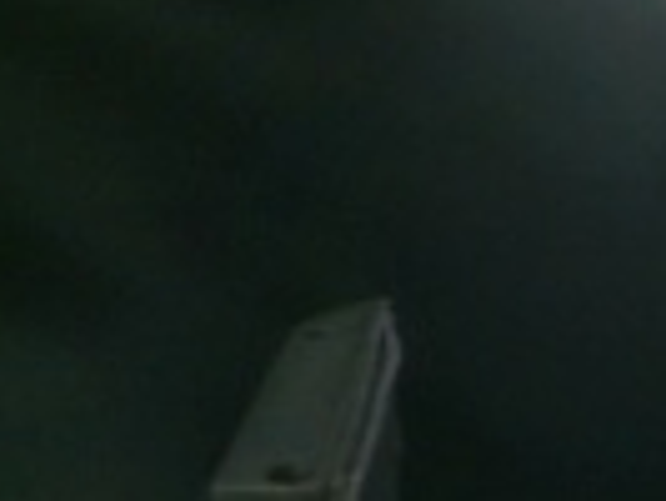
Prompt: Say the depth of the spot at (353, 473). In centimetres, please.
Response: Approximately 7.6 centimetres

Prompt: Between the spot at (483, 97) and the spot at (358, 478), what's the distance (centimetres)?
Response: Approximately 10.6 centimetres

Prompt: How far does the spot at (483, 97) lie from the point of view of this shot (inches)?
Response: Approximately 6.8 inches

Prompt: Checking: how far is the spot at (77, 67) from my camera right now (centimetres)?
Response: Approximately 18.6 centimetres

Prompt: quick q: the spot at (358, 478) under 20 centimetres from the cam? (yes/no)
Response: Yes

